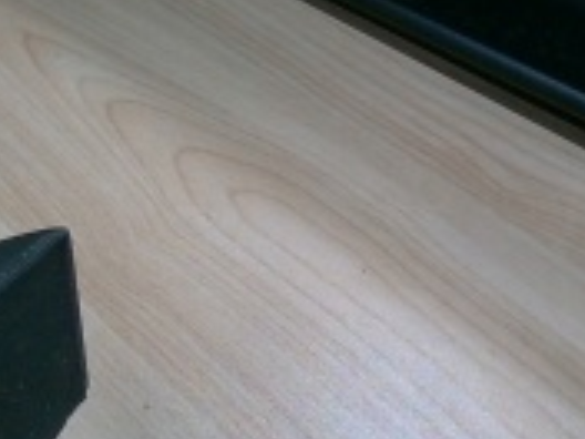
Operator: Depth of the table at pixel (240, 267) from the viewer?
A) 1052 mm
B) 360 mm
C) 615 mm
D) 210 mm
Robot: D)
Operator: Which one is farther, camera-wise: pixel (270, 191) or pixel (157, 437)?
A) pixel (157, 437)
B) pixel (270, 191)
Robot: B)
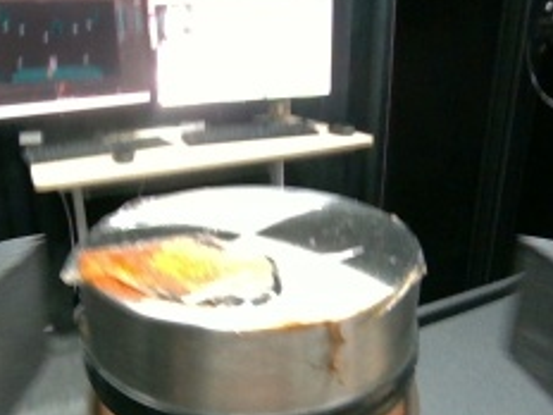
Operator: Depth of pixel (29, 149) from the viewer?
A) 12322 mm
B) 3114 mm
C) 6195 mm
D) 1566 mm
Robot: D)
